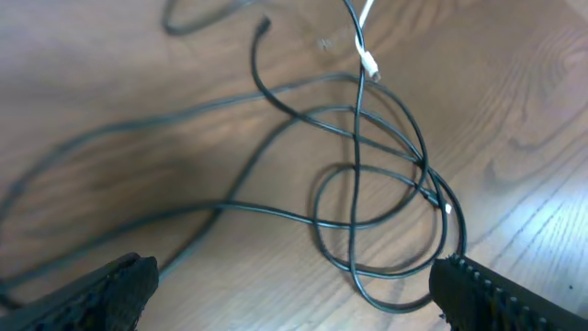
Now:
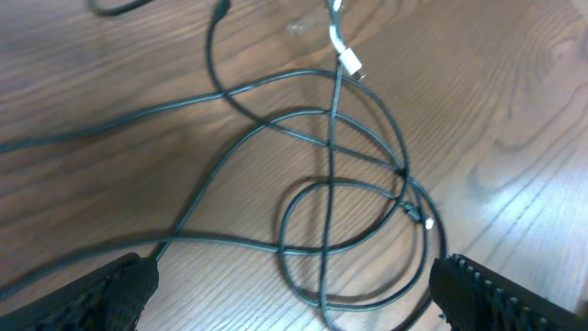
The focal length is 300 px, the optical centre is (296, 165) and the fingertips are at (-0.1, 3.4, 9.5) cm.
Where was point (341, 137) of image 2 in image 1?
[365, 131]
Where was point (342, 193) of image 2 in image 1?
[367, 178]
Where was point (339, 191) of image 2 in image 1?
[365, 176]
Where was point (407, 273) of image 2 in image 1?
[428, 251]
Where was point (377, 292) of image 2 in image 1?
[401, 266]
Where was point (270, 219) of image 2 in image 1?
[306, 196]
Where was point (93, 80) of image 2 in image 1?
[163, 84]
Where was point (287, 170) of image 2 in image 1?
[319, 156]
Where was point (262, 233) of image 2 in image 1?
[299, 208]
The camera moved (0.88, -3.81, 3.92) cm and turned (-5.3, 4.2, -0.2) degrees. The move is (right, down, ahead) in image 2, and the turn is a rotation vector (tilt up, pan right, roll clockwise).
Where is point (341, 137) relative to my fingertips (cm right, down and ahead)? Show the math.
Same point in image 1: (365, 131)
Lens distortion: small
With the camera's turn undone = (365, 131) rotated by (5.3, -4.2, 0.2) degrees = (343, 103)
Parallax in y = 103 − 137 = -34 px
Pixels from centre = 103 − 165 = -62 px
Depth = (focal length × move down − pixels from centre × move ahead) ÷ parallax = (300 × (-3.81) − (-62) × 3.92) ÷ (-34) = (-1143 − (-243.04)) ÷ (-34) = -899.96 ÷ (-34) = 26.5 cm
Right of the camera = (x − centre x) × depth ÷ focal length = (341 − 296) × 26.5 ÷ 300 = 4.0 cm
Down from the camera = (y − centre y) × depth ÷ focal length = (137 − 165) × 26.5 ÷ 300 = -2.5 cm
From the fingertips = (right, down, depth) − fingertips = (4.0, -2.5, 26.5) − (-0.1, 3.4, 9.5) = (4.1, -5.9, 17.0) cm
Would the fingertips close on that exact spot? no
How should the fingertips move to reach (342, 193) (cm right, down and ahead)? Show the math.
Same point in image 1: (367, 178)
Lens distortion: small
With the camera's turn undone = (367, 178) rotated by (5.3, -4.2, 0.2) degrees = (344, 150)
Parallax in y = 150 − 193 = -43 px
Pixels from centre = 150 − 165 = -15 px
Depth = (focal length × move down − pixels from centre × move ahead) ÷ parallax = (300 × (-3.81) − (-15) × 3.92) ÷ (-43) = (-1143 − (-58.8)) ÷ (-43) = -1084.2 ÷ (-43) = 25.2 cm
Right of the camera = (x − centre x) × depth ÷ focal length = (342 − 296) × 25.2 ÷ 300 = 3.9 cm
Down from the camera = (y − centre y) × depth ÷ focal length = (193 − 165) × 25.2 ÷ 300 = 2.4 cm
From the fingertips = (right, down, depth) − fingertips = (3.9, 2.4, 25.2) − (-0.1, 3.4, 9.5) = (4.0, -1.0, 15.7) cm
Would the fingertips close on that exact spot? no
